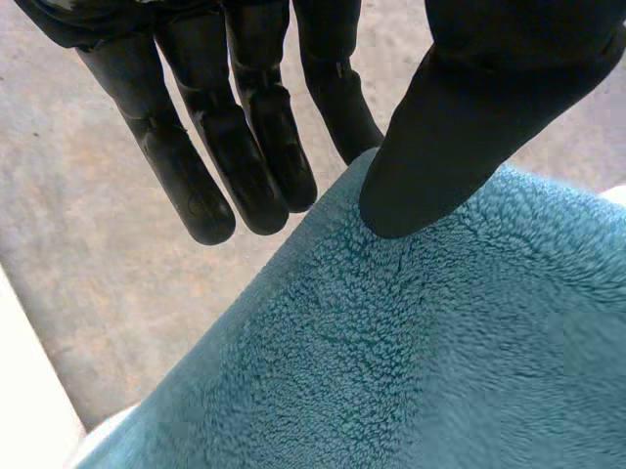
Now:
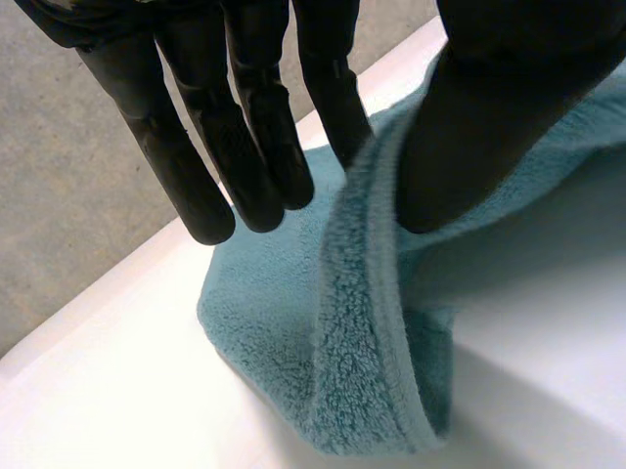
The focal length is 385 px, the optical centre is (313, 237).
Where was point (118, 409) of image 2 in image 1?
out of view
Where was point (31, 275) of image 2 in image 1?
[148, 357]
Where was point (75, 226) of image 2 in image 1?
[196, 325]
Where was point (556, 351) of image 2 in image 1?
out of view
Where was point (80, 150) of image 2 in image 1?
[223, 264]
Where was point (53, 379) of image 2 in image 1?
out of view
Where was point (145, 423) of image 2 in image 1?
out of view
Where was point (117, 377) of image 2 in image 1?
out of view
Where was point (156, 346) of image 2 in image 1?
out of view
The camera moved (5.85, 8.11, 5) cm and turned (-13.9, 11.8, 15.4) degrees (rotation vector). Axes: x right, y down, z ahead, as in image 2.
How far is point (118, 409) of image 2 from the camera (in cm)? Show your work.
In image 1: out of view, so can't triangulate
Depth ≈ 30.7 cm
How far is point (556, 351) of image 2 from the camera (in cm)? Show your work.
In image 1: out of view, so can't triangulate
Depth ≈ 16.9 cm
